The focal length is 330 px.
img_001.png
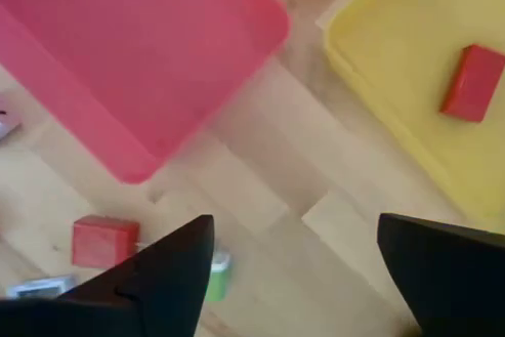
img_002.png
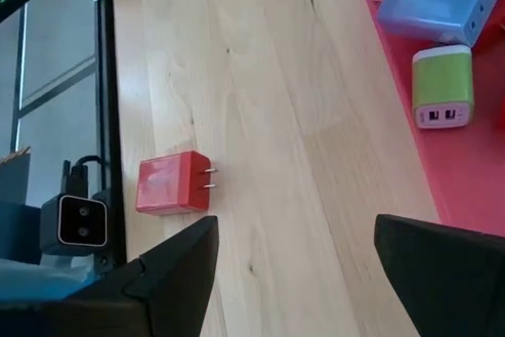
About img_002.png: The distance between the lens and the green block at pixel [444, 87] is 19.0 centimetres.
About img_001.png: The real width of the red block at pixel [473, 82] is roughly 3.7 centimetres.
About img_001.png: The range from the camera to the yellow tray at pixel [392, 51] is 30.6 centimetres.
